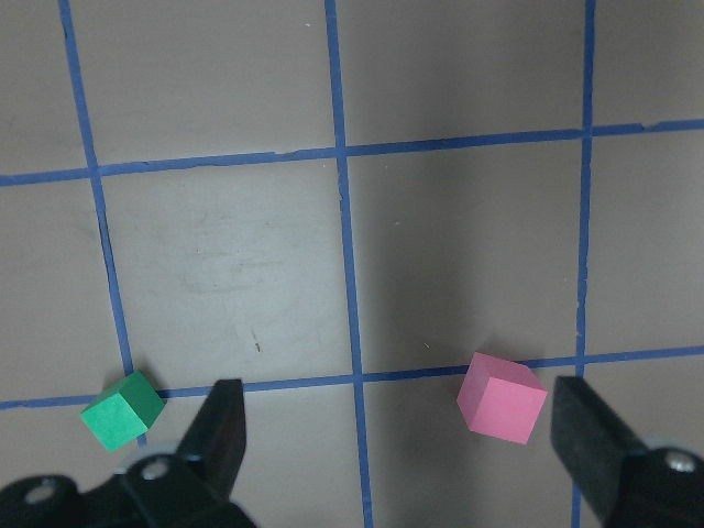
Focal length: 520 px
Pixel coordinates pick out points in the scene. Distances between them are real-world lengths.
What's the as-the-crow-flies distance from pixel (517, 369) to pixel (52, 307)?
47.7 cm

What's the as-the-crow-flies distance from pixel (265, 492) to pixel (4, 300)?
33.8 cm

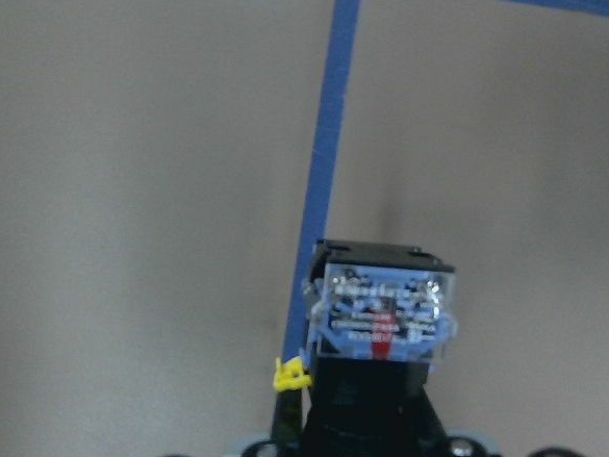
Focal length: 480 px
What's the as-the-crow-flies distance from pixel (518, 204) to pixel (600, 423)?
9.6 cm

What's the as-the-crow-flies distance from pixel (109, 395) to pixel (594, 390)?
19.7 cm

